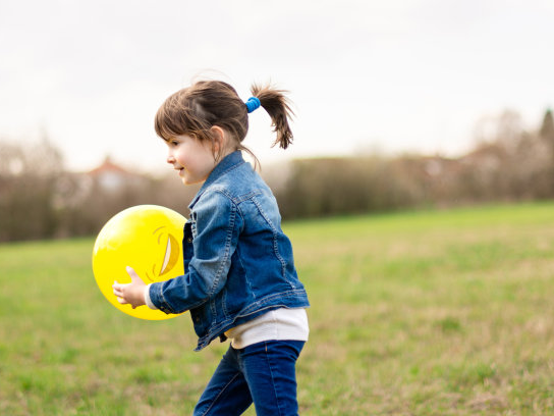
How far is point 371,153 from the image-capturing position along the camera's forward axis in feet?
148

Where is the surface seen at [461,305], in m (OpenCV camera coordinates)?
(2.19, 1.15, 6.60)

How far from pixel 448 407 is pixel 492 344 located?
159cm

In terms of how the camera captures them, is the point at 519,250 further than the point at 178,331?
Yes

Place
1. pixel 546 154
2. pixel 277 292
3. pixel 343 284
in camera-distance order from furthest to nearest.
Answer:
pixel 546 154, pixel 343 284, pixel 277 292

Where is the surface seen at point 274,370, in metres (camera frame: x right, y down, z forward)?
(-0.01, 0.63, 2.17)

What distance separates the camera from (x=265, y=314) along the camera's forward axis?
2189 millimetres

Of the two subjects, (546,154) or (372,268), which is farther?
(546,154)

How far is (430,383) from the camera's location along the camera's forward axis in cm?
388

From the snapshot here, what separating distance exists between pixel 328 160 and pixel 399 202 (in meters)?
6.48

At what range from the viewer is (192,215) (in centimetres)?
219

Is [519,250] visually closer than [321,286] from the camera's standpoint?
No

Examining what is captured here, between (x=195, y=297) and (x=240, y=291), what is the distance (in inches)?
7.2

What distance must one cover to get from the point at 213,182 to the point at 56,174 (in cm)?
3597

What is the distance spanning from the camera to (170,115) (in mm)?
2268

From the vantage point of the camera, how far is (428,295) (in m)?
7.35

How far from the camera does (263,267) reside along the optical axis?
7.17ft

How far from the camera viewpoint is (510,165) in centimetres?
4631

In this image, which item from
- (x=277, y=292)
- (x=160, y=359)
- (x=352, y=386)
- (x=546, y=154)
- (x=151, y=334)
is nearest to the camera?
(x=277, y=292)

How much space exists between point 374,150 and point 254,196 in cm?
4417

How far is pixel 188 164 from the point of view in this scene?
230cm

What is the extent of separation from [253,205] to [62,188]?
119ft

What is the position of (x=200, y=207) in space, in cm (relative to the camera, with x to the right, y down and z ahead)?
(-30, 0, 215)
